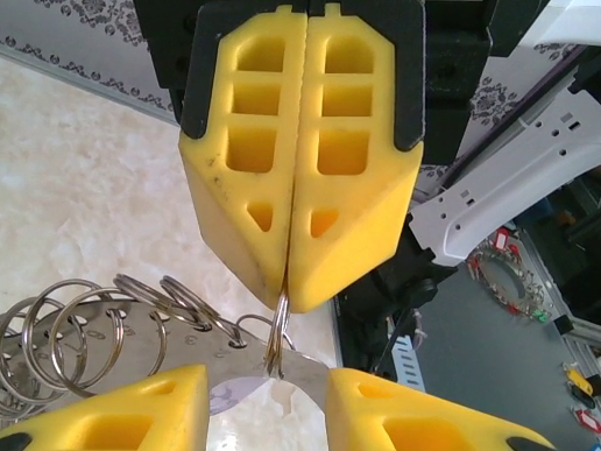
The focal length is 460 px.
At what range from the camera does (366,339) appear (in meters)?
0.55

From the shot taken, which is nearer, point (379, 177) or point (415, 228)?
point (379, 177)

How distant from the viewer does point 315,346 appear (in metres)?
0.52

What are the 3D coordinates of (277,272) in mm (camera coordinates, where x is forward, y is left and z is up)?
(87, 4, -9)

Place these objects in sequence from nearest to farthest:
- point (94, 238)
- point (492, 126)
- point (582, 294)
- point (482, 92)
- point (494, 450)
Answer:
point (494, 450) < point (94, 238) < point (482, 92) < point (492, 126) < point (582, 294)

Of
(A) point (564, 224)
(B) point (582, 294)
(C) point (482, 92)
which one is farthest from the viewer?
(A) point (564, 224)

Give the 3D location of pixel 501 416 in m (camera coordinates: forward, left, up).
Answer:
(0.622, -0.263, -0.251)

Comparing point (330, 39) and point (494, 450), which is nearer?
point (494, 450)

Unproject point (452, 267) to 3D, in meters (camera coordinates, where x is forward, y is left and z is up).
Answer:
(0.495, -0.159, -0.044)

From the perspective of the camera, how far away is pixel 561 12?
0.795 feet

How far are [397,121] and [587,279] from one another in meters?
3.64

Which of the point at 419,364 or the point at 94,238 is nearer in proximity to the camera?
the point at 94,238

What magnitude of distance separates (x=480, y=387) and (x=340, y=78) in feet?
2.09

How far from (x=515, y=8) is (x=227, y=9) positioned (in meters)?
0.15

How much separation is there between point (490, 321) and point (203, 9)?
751 mm

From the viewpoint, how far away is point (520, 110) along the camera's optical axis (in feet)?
2.58

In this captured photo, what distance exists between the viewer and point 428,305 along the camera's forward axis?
68.7 cm

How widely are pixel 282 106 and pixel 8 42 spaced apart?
69.1cm

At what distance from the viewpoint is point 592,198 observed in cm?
352.2

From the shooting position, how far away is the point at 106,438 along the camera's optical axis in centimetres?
7.1

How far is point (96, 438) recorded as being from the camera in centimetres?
7.0

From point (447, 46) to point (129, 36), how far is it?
1.998 feet

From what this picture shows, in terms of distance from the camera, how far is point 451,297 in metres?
0.73
